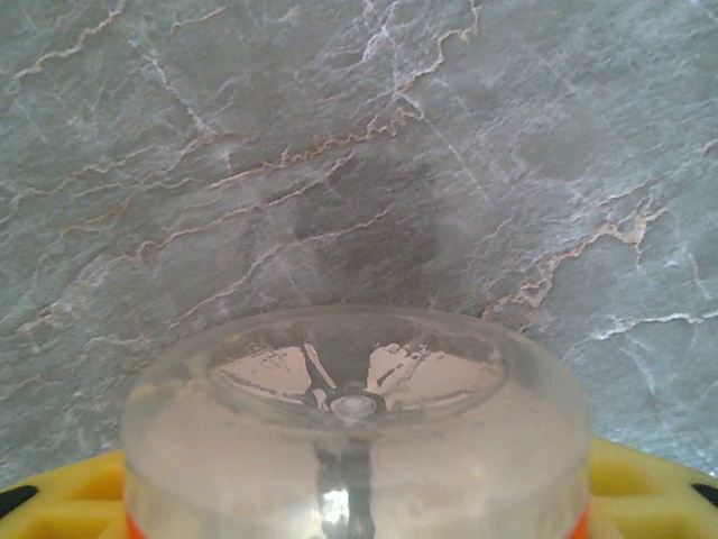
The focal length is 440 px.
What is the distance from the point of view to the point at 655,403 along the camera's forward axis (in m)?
0.09

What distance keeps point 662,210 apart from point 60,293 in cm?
12.4

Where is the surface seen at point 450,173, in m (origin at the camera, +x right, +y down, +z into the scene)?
(0.019, -0.019, 0.087)

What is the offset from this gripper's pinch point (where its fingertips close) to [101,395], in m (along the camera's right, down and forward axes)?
(-0.056, -0.008, 0.001)

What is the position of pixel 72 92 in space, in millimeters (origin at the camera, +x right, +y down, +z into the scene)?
(-55, -35, 86)

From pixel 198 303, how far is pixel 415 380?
0.154 feet

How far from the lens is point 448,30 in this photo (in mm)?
83

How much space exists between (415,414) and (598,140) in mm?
63

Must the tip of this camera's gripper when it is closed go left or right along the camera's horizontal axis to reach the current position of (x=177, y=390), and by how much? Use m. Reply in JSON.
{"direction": "left", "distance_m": 0.036}

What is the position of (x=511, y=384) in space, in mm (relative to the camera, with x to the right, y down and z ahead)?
(31, 23, 87)

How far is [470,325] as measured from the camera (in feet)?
0.30

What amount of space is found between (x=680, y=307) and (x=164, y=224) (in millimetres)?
107

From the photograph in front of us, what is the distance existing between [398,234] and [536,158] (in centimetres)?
3.1

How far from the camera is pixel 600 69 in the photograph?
0.08m

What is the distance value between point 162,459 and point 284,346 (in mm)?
29

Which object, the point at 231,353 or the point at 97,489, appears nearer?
the point at 97,489

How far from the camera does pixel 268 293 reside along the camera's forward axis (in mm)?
91

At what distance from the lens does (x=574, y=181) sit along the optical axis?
0.09 meters

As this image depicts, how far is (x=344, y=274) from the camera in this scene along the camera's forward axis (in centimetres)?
9.0

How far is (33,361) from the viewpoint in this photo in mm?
94

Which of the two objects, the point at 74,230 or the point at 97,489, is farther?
the point at 74,230

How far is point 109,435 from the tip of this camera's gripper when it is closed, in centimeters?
5.5

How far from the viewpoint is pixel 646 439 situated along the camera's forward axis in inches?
3.68
